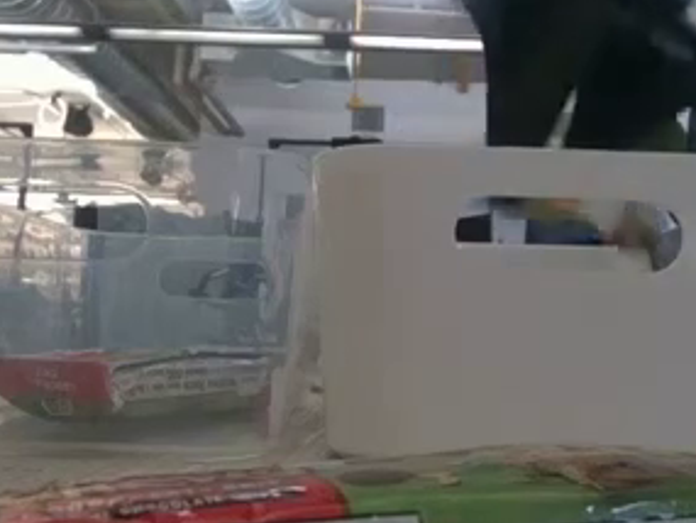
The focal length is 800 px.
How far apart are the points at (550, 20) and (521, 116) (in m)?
0.03
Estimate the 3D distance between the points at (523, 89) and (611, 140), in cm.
4.3
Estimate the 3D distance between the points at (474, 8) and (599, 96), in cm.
6.0
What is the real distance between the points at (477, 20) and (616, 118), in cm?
6.2
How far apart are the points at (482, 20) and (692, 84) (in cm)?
7.9
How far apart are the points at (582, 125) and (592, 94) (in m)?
0.01
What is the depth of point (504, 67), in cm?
28.2
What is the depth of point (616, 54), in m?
0.31
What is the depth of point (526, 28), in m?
0.28
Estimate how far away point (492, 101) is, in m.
0.28
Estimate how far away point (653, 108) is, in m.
0.29
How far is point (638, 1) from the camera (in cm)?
28.8
